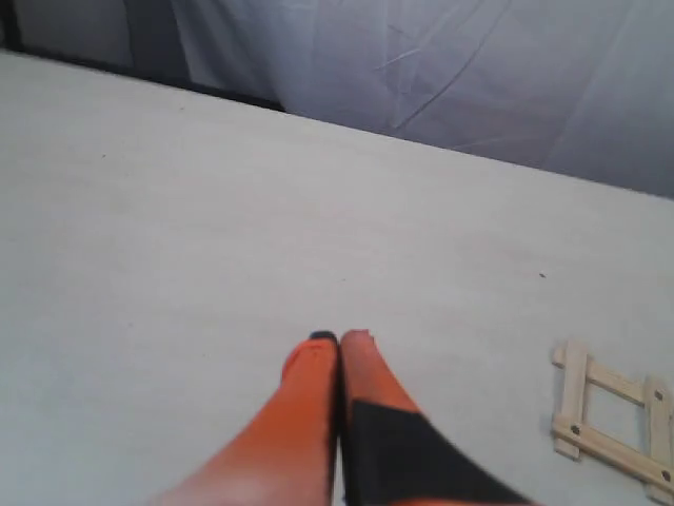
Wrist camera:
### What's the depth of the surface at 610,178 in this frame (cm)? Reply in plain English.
Looking through the camera, the surface at 610,178 is about 85.9 cm away.

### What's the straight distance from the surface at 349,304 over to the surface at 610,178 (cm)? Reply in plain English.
Going straight from the surface at 349,304 to the surface at 610,178 covers 59.2 cm.

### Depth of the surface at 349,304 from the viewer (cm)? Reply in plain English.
The distance between the lens and the surface at 349,304 is 49.1 cm.

